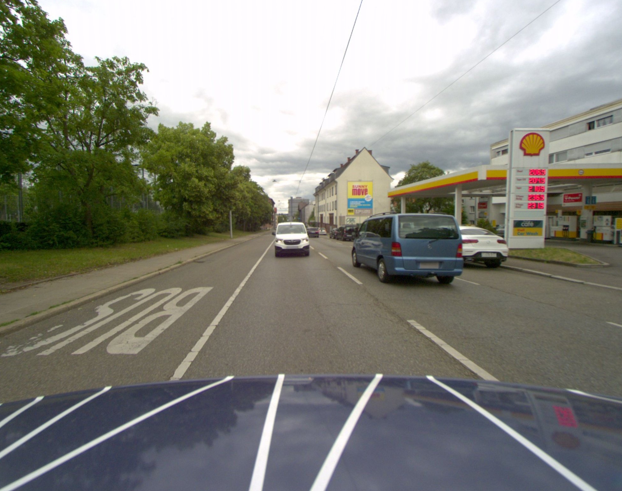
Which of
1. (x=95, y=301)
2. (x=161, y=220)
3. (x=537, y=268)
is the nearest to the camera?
(x=95, y=301)

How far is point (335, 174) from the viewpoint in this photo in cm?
6112

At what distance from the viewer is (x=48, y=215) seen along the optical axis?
41.6 ft

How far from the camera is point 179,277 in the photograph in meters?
9.73

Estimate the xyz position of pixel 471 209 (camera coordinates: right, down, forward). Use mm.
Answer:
(30151, -7052, 58422)

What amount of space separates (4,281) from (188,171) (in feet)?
58.5

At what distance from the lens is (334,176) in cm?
6532

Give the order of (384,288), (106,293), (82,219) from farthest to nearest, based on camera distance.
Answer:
1. (82,219)
2. (384,288)
3. (106,293)

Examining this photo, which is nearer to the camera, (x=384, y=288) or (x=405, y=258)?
(x=405, y=258)

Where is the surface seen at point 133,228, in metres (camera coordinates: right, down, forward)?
(-10.99, -1.00, 16.70)

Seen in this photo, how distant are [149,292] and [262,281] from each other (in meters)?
3.19

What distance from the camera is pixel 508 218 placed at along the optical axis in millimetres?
15320

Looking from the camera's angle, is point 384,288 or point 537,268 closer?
point 384,288

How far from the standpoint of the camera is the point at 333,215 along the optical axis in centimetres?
6278

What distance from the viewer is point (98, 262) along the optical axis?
1052cm

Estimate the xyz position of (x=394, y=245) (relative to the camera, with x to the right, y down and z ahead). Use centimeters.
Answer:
(233, -1, 864)

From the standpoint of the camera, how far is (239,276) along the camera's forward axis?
996 cm

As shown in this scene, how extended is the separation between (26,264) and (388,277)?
11755 millimetres

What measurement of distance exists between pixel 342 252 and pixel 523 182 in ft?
32.2

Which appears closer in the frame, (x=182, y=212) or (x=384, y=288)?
(x=384, y=288)

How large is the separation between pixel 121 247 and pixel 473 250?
16.9m

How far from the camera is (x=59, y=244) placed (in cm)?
1213

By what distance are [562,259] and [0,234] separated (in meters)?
23.7
